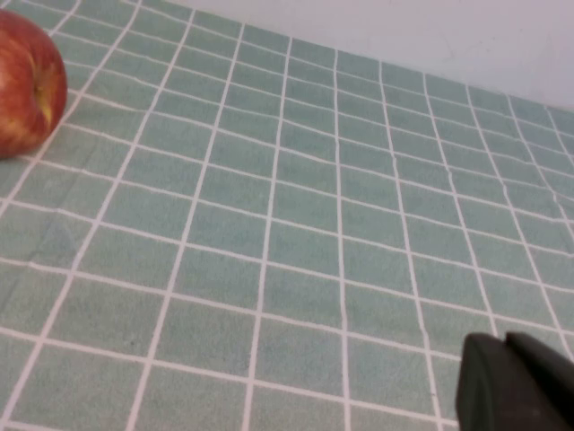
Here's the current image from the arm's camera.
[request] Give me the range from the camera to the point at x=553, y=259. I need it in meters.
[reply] Around 0.408 m.
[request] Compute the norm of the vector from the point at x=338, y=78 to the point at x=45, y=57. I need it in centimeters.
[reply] Around 28.1 cm.
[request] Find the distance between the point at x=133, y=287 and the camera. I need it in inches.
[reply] Around 11.5 in.
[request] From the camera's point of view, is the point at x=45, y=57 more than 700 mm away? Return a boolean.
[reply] False
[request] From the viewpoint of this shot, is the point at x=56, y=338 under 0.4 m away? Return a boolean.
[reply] True
